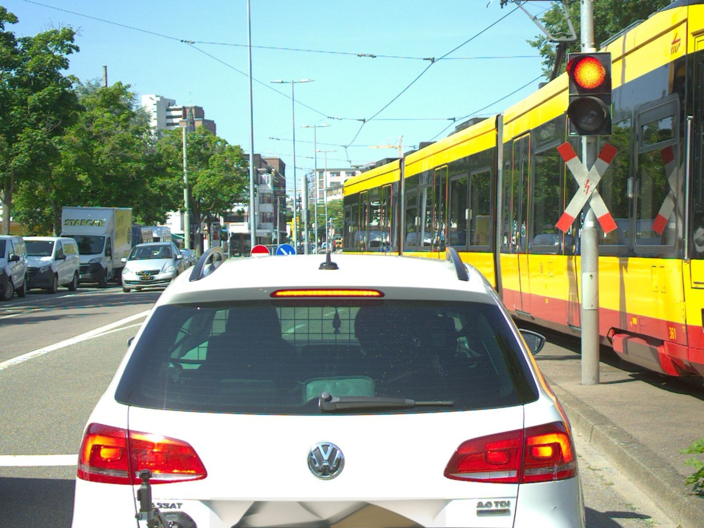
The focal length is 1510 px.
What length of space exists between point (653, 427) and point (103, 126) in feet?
181

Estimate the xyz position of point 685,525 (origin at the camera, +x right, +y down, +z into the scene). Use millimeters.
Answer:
(1768, 1378, 7975)

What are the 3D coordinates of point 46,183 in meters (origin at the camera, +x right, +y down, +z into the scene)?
(-12.75, -3.34, 63.12)

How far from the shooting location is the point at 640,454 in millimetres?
9729

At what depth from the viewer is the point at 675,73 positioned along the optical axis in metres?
13.0

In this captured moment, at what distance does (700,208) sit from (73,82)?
46025 mm

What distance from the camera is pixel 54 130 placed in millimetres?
53836

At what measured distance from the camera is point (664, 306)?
13019 mm

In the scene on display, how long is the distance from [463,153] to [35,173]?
3169 centimetres

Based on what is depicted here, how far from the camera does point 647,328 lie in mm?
13541

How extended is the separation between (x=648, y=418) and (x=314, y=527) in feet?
23.2

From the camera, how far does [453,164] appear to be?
2821 cm

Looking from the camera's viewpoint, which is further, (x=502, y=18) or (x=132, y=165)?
(x=132, y=165)

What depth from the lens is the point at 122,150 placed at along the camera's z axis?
210ft

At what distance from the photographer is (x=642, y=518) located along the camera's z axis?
8.17 meters

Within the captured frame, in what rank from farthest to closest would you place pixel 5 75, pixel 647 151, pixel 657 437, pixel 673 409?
pixel 5 75, pixel 647 151, pixel 673 409, pixel 657 437

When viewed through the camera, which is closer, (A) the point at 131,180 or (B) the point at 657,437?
(B) the point at 657,437

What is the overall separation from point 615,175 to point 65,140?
142 feet

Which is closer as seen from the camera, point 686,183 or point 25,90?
point 686,183

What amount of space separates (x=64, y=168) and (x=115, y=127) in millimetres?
10331

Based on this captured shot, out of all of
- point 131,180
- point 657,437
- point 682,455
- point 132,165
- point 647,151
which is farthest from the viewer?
point 131,180

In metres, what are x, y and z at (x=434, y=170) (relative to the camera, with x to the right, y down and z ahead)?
(1.67, -1.90, 30.63)

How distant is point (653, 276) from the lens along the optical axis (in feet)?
43.7
